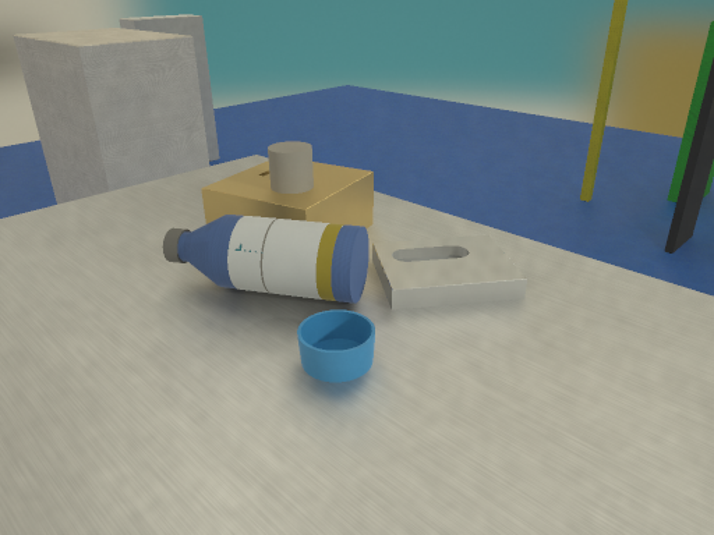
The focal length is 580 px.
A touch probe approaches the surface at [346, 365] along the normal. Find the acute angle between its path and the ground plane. 4°.
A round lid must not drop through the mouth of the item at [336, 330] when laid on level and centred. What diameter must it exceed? 5 cm.
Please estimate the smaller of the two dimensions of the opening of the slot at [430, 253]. 3 cm.
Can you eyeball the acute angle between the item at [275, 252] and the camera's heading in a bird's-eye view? 75°.
